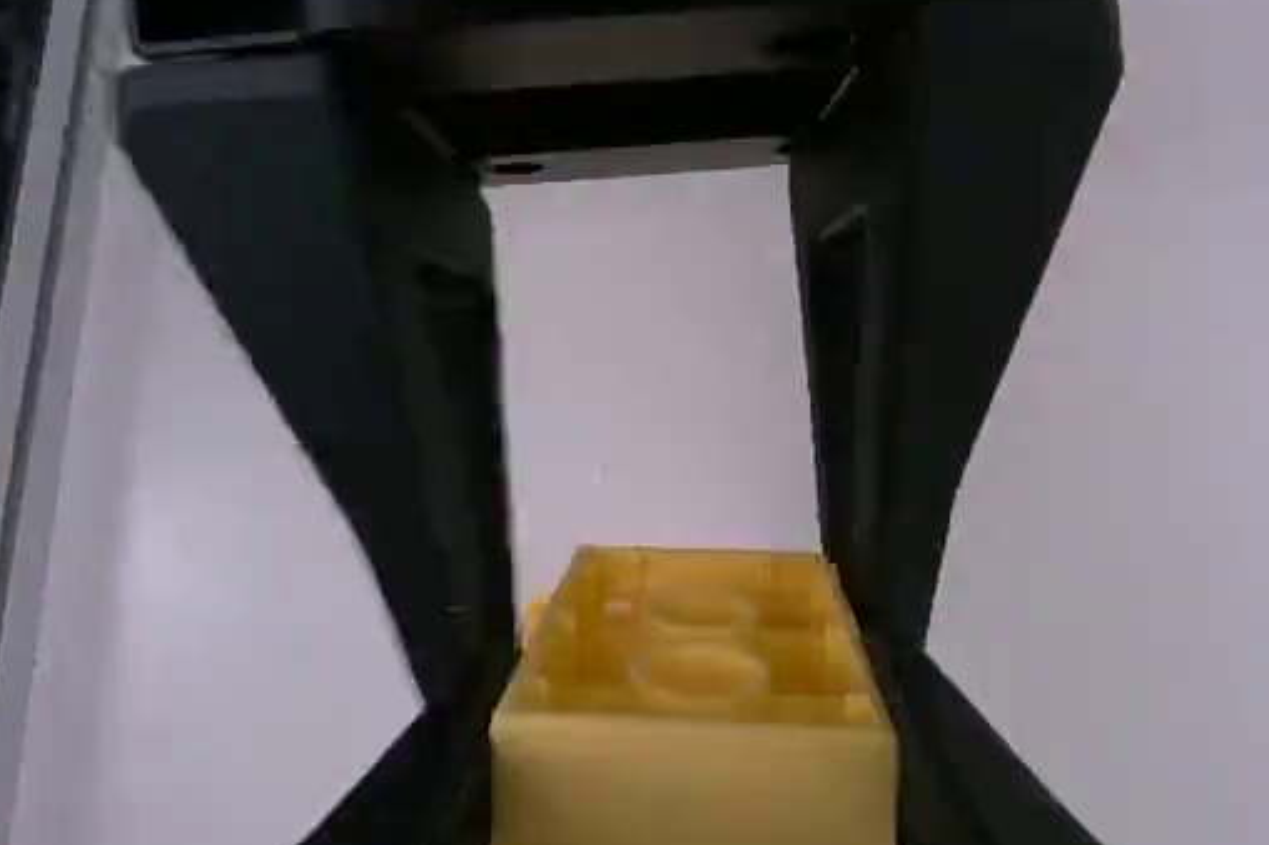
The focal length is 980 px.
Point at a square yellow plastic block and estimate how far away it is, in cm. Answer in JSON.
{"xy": [694, 736], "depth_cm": 7.5}
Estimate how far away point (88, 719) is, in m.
0.358
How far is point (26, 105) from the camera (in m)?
0.395
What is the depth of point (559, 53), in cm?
9.3
